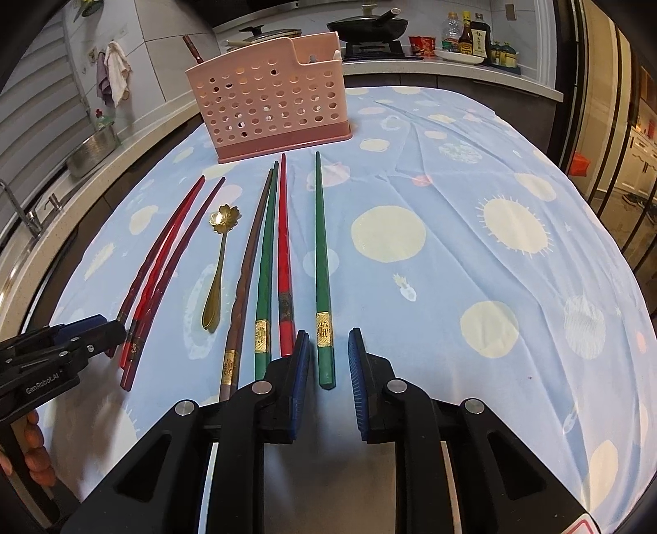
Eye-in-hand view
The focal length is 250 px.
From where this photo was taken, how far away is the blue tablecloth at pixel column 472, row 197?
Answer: 18.4 cm.
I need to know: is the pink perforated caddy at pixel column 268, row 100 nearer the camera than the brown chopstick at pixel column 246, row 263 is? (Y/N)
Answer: N.
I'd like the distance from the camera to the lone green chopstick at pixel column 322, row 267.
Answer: 15.8 cm.
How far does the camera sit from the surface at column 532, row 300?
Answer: 11.9 cm.
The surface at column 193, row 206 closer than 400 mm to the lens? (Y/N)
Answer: Y.
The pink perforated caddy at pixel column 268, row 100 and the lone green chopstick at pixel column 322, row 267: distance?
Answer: 22.2 cm.
